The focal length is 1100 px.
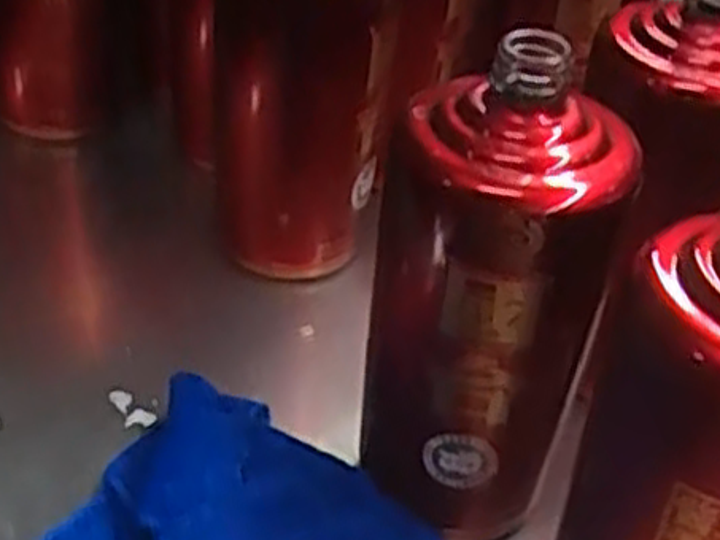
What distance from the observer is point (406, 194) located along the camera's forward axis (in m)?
0.378

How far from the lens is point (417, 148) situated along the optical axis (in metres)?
0.362

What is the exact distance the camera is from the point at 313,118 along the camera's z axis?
1.638ft

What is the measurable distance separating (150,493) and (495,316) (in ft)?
0.498

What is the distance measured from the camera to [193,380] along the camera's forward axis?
1.533 feet

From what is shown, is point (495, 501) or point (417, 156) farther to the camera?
point (495, 501)

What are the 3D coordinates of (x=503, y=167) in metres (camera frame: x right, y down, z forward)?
(0.045, -0.032, 0.350)

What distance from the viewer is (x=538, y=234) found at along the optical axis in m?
0.338

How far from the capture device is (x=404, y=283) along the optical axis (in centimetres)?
39.1

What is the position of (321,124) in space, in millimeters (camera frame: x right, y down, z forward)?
(-17, -66, 502)

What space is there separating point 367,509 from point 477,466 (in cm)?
5.2

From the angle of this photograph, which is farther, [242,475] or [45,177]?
[45,177]

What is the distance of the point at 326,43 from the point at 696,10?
150 mm

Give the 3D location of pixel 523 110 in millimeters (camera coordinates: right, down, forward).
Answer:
(51, -50, 345)

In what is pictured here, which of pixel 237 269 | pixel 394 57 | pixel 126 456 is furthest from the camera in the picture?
pixel 237 269

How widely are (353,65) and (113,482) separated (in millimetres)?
200

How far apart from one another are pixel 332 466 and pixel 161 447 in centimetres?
7.0

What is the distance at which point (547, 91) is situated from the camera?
0.341m

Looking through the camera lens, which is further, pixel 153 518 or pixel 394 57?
pixel 394 57

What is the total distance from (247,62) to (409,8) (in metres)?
0.079

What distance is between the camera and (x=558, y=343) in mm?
379

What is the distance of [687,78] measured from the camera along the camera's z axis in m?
0.413

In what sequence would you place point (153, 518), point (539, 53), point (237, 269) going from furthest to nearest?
point (237, 269)
point (153, 518)
point (539, 53)
